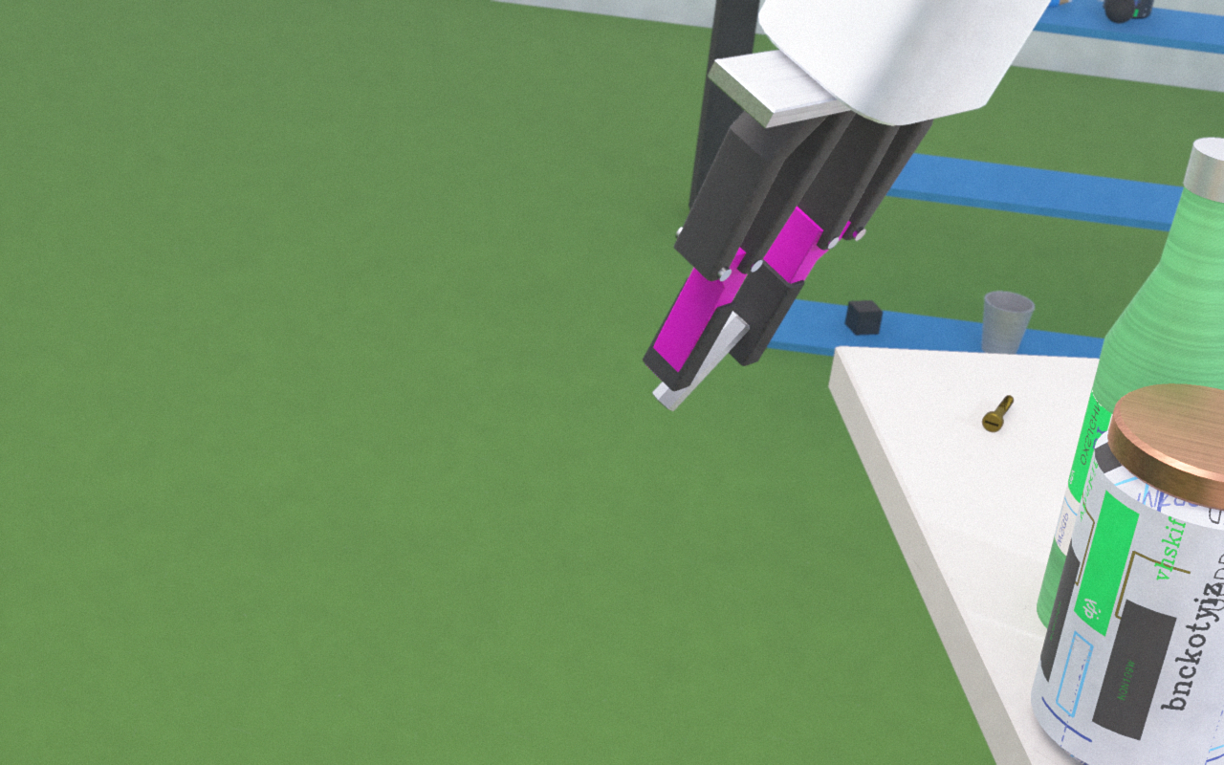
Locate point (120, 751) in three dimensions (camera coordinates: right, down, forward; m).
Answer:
(-0.467, 0.350, 1.740)

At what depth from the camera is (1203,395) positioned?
73.3cm

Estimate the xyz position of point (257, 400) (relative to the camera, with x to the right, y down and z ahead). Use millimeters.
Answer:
(-459, 23, 2371)

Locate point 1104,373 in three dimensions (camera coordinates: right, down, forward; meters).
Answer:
(0.211, -0.004, 0.782)

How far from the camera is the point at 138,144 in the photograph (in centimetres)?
311.3

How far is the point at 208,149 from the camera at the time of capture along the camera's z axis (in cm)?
312.8

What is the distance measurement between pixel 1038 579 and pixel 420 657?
1.139 m

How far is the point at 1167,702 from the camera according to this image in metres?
0.716

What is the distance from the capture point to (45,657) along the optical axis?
1854mm

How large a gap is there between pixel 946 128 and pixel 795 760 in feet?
6.802

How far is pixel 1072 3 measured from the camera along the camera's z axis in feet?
8.310

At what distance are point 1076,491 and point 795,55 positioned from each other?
1.215 ft

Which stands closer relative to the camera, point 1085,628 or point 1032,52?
point 1085,628

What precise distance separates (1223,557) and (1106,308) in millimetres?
2323

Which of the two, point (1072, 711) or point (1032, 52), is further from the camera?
point (1032, 52)

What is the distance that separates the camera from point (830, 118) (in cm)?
51.4

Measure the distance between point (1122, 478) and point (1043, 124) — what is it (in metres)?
3.160

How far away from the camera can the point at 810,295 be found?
2.854 m

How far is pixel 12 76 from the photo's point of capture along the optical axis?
334.7 cm

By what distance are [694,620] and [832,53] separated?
5.191 feet
